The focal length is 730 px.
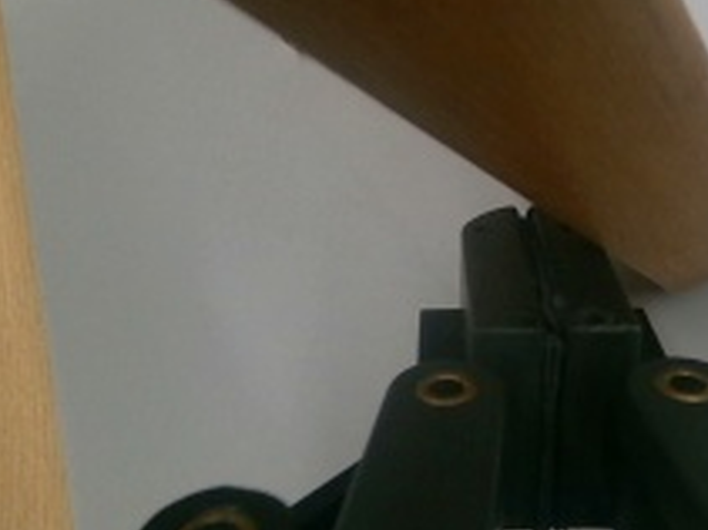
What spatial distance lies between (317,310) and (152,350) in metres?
0.031

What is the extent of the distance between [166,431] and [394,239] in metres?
0.052

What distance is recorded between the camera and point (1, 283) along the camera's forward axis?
0.170 meters

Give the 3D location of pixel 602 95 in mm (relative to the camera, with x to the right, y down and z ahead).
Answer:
(23, -16, 64)

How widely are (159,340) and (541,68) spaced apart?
0.099 metres

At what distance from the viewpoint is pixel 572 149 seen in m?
0.073

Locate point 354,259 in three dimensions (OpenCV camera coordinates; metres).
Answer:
(0.001, -0.001, 0.140)

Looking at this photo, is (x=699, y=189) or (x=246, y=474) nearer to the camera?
(x=699, y=189)

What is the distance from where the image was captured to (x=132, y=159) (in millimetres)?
160

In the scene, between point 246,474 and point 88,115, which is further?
point 88,115

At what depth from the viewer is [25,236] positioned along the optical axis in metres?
0.159

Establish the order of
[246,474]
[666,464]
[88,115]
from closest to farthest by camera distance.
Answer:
[666,464], [246,474], [88,115]

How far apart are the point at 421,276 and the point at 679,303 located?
4.7 cm

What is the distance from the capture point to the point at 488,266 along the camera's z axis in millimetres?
86

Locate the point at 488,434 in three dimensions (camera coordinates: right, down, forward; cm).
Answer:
(1.2, 1.5, 6.3)

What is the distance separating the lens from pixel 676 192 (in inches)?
3.02

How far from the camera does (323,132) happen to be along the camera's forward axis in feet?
0.500

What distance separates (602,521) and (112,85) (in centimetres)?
14.0

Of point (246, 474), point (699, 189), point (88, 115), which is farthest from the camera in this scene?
point (88, 115)

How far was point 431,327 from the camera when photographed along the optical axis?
9.0 centimetres

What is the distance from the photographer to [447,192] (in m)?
0.141

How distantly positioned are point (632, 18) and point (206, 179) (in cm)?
11.2

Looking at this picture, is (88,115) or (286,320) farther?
(88,115)
